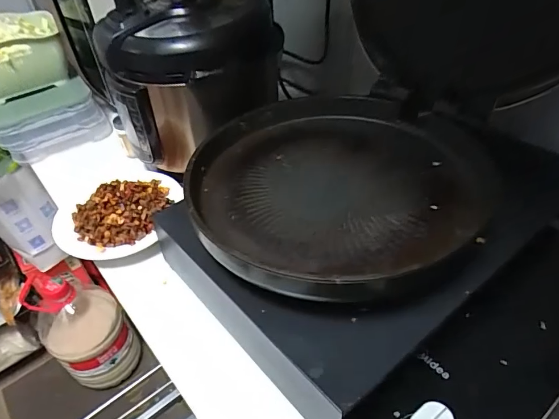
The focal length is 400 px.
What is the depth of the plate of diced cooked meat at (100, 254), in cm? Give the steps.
Opposite edges: (56, 211), (182, 199)
Real span: about 20.0 cm
Apparent span = sqrt((182 - 56)^2 + (211 - 199)^2) = 127 px
Distance from the camera = focal length * real span / apparent span = 400 * 20.0 / 127 = 63.0 cm
